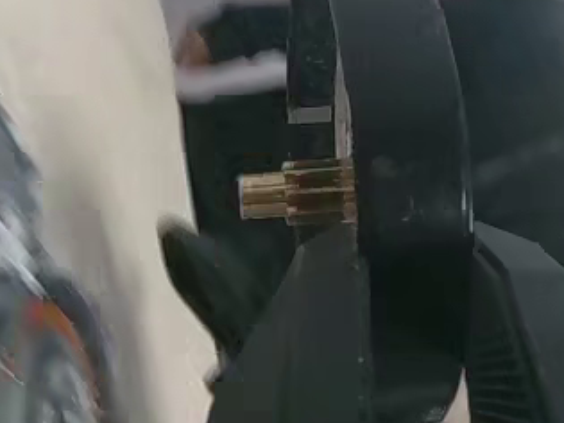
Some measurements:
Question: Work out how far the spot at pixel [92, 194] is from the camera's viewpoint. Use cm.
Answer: 32.4

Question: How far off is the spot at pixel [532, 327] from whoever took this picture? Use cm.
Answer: 6.8

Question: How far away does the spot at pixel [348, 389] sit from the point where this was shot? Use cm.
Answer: 6.5

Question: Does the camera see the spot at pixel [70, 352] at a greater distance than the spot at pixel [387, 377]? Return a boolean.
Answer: true

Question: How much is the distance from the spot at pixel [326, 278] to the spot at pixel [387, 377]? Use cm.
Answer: 2.5

